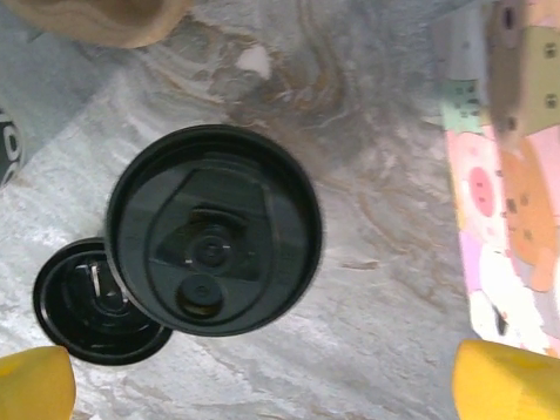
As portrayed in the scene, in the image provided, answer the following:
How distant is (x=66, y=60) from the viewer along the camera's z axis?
264mm

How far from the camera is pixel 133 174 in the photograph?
0.17m

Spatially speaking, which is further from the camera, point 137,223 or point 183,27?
point 183,27

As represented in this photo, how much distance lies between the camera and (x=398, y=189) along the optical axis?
0.30 metres

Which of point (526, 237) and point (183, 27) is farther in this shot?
point (183, 27)

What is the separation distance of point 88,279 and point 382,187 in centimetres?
19.6

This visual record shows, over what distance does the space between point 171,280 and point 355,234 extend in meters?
0.16

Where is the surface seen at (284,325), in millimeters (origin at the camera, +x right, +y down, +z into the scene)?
(3, 79, 318)

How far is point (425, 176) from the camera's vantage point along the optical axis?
0.30 meters

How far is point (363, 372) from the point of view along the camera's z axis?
33.2 centimetres

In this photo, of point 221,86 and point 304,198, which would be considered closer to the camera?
point 304,198

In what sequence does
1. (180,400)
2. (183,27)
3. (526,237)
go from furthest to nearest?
(180,400)
(183,27)
(526,237)

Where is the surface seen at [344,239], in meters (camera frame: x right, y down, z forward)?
(0.042, 0.019, 0.305)

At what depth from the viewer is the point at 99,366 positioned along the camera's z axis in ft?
1.04

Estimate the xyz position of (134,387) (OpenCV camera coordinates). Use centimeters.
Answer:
(-10.4, 12.6, 32.5)

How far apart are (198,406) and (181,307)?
0.18m

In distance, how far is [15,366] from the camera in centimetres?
7.9

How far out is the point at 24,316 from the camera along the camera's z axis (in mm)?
306

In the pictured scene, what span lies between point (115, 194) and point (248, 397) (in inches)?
8.38

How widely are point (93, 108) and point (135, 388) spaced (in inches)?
7.75

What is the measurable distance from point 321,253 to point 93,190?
0.17 metres

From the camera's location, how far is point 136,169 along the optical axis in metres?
0.17

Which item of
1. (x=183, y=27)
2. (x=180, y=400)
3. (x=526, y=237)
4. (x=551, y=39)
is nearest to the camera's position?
(x=551, y=39)
